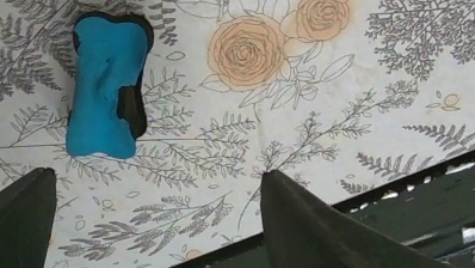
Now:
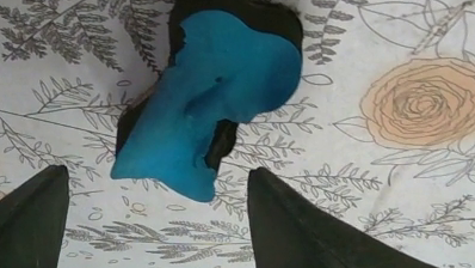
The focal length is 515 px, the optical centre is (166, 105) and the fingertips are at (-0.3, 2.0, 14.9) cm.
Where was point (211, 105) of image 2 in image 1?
[109, 78]
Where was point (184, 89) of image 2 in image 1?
[90, 71]
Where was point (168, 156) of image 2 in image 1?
[99, 128]
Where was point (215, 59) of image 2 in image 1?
[100, 47]
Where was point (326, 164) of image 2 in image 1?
[212, 118]
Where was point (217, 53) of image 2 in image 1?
[99, 42]
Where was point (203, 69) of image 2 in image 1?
[96, 56]
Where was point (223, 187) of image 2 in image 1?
[156, 162]
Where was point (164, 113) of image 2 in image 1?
[84, 91]
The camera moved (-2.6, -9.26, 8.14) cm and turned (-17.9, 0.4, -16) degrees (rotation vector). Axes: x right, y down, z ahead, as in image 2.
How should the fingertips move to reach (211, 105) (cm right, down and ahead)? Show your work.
In image 1: (109, 78)
Lens distortion: small
With the camera's turn undone = (109, 78) rotated by (17.9, -0.4, 16) degrees = (135, -106)
Disparity in y = -106 - 105 = -211 px
Pixels from centre = -106 - 105 = -211 px
Depth = (focal length × move down - pixels from centre × move ahead) / disparity = (515 × (-9.26) - (-211) × 8.14) / (-211) = (-4768.9 - (-1717.54)) / (-211) = -3051.36 / (-211) = 14.5 cm
Right of the camera = (x - centre x) × depth / focal length = (211 - 166) × 14.5 / 515 = 1.3 cm
Down from the camera = (y - centre y) × depth / focal length = (105 - 105) × 14.5 / 515 = 0.0 cm
From the fingertips = (right, down, depth) - fingertips = (1.3, 0.0, 14.5) - (-0.3, 2.0, 14.9) = (1.6, -2.0, -0.4) cm
Between the fingers? maybe
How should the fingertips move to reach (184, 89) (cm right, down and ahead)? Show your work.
In image 1: (90, 71)
Lens distortion: small
With the camera's turn undone = (90, 71) rotated by (17.9, -0.4, 16) degrees = (117, -120)
Disparity in y = -120 - 89 = -209 px
Pixels from centre = -120 - 105 = -225 px
Depth = (focal length × move down - pixels from centre × move ahead) / disparity = (515 × (-9.26) - (-225) × 8.14) / (-209) = (-4768.9 - (-1831.5)) / (-209) = -2937.4 / (-209) = 14.1 cm
Right of the camera = (x - centre x) × depth / focal length = (184 - 166) × 14.1 / 515 = 0.5 cm
Down from the camera = (y - centre y) × depth / focal length = (89 - 105) × 14.1 / 515 = -0.4 cm
From the fingertips = (right, down, depth) - fingertips = (0.5, -0.4, 14.1) - (-0.3, 2.0, 14.9) = (0.8, -2.4, -0.8) cm
Between the fingers? no
